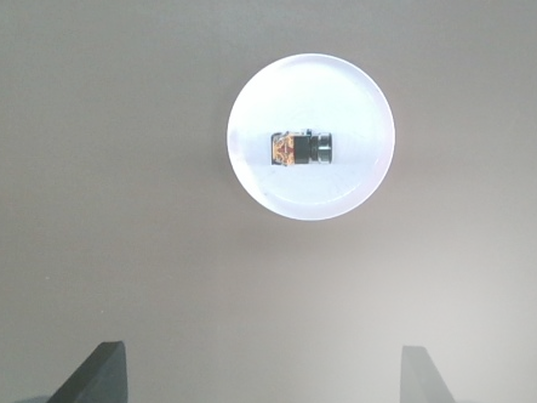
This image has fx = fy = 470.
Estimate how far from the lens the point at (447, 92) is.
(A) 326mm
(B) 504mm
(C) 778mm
B

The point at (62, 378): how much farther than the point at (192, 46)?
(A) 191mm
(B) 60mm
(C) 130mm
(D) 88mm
C

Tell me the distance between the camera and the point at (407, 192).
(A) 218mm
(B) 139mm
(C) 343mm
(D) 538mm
D

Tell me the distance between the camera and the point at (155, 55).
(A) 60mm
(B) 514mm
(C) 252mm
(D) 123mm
B

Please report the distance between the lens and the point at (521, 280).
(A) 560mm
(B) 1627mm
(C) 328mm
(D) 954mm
A

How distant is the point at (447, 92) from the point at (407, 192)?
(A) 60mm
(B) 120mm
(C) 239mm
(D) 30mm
B

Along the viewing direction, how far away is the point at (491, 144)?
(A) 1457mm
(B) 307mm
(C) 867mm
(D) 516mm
D

